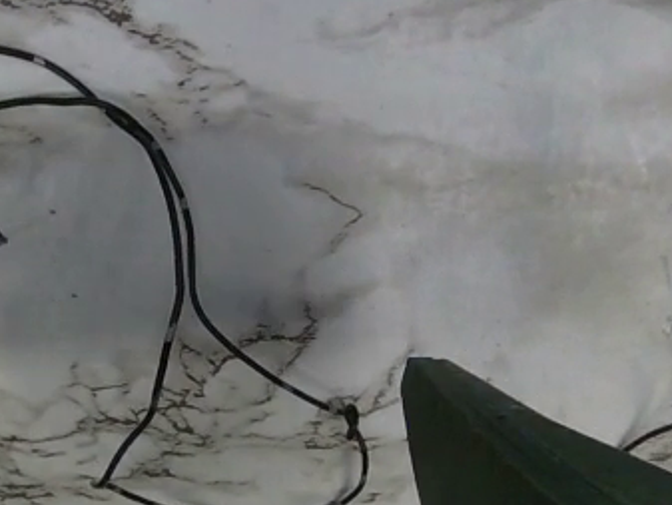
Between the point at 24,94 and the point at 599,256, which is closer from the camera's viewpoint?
the point at 24,94

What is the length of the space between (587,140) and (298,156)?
0.194 ft

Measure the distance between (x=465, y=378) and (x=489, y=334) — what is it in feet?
0.168

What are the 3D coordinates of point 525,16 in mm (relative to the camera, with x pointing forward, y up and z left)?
(155, 44, -35)

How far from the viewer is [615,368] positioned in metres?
0.192

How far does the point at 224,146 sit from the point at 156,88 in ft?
0.057

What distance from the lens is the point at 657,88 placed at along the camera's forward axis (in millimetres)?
166

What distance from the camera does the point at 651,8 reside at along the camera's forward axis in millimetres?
159

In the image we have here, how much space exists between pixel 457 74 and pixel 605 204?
44 millimetres

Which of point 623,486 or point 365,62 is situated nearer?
point 623,486

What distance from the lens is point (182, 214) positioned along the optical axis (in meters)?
0.157

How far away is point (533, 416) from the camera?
0.375 feet

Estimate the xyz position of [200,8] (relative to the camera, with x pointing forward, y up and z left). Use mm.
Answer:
(143, 45, 25)

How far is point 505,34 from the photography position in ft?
0.511

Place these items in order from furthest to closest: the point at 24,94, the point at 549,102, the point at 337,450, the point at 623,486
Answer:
the point at 337,450, the point at 549,102, the point at 24,94, the point at 623,486

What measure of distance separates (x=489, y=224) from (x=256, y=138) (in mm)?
53

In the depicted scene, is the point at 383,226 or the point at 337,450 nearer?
the point at 383,226

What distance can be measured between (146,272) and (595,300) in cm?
10.0

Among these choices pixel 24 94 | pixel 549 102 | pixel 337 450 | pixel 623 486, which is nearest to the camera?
pixel 623 486

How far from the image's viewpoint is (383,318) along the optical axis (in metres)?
0.175

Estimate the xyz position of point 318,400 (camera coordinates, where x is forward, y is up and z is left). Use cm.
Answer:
(18.1, -3.4, 0.4)

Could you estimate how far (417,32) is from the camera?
0.152 m

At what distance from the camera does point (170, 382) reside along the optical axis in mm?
172
